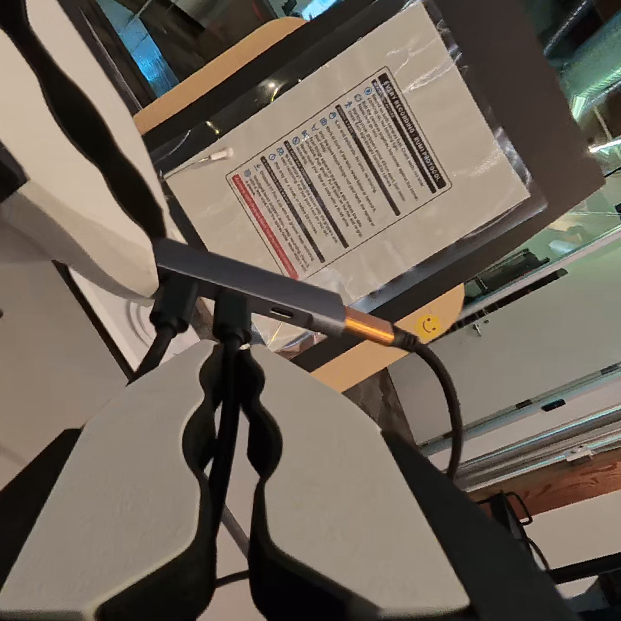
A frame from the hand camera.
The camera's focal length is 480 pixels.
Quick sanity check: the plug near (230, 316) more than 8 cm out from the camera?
yes
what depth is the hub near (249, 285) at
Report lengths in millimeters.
Roughly 169 mm.
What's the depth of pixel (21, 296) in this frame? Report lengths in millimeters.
The depth is 438 mm.
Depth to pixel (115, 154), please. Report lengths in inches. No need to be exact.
It's about 6 in away.
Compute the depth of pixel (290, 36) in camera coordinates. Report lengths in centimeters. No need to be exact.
Approximately 49 cm.
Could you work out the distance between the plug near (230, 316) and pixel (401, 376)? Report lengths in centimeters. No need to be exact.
Best guess: 487 cm.
